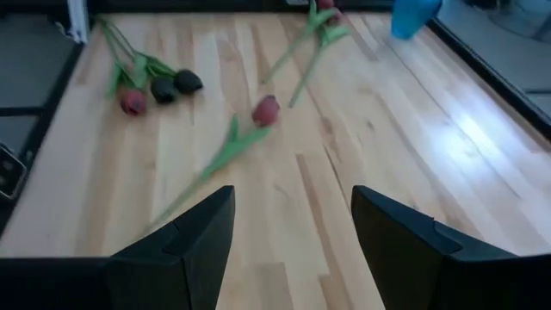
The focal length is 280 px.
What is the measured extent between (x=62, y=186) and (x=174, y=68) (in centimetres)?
25.3

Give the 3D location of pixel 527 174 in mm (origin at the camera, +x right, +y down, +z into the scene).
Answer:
(356, 30, 389)

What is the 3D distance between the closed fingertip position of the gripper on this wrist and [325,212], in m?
0.229

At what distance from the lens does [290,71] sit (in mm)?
500

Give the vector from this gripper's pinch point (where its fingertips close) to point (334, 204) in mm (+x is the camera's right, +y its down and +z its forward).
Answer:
(62, 43, 225)

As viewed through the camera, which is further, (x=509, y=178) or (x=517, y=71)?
(x=517, y=71)

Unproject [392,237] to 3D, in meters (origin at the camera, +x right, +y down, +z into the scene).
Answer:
(0.033, 0.024, 0.079)

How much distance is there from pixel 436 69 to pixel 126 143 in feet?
1.839

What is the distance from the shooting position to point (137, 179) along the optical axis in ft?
1.101

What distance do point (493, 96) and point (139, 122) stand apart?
1.963ft

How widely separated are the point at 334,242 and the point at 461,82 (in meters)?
0.426

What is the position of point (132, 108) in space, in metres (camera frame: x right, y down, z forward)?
(-0.191, -0.061, 0.375)

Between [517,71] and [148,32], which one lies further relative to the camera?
[517,71]

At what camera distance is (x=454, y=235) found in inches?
2.67

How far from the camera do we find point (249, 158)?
0.369m

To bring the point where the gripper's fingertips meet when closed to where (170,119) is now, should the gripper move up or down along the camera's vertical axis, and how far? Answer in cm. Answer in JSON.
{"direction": "up", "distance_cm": 6.7}

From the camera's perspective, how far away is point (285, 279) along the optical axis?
27.6 cm

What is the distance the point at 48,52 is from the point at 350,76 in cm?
52.9

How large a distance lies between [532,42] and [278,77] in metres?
3.213

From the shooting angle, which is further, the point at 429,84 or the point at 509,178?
the point at 429,84

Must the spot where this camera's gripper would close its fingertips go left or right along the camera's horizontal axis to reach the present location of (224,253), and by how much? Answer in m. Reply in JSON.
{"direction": "left", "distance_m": 0.026}

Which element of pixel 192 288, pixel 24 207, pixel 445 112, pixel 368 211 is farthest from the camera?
pixel 445 112

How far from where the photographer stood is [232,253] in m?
0.289

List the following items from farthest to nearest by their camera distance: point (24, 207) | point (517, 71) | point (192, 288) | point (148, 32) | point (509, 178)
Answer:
point (517, 71) → point (148, 32) → point (509, 178) → point (24, 207) → point (192, 288)

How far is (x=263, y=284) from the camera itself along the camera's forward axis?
0.272m

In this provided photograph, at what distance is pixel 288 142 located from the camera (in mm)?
392

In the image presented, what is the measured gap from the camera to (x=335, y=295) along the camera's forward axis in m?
0.270
